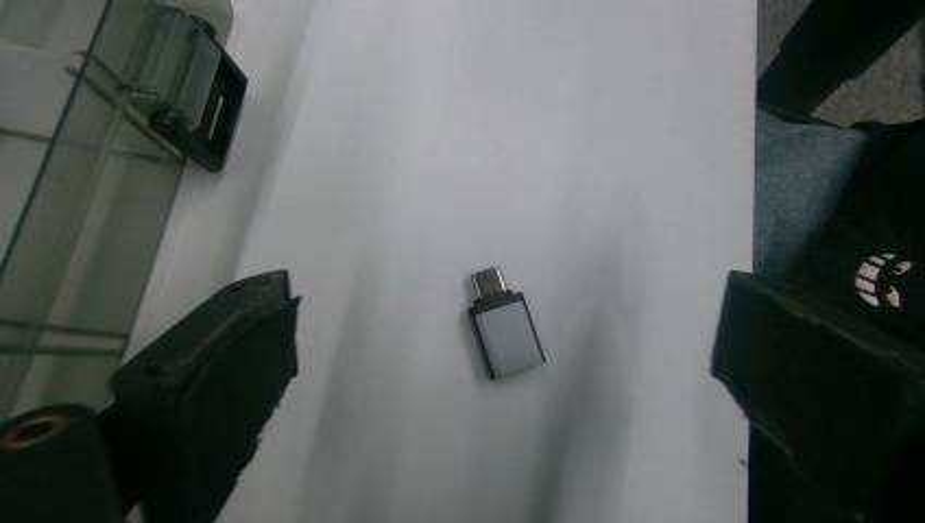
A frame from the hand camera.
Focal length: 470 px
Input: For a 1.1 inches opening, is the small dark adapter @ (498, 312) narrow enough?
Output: Yep
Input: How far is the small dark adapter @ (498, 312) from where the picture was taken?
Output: 11.4 centimetres
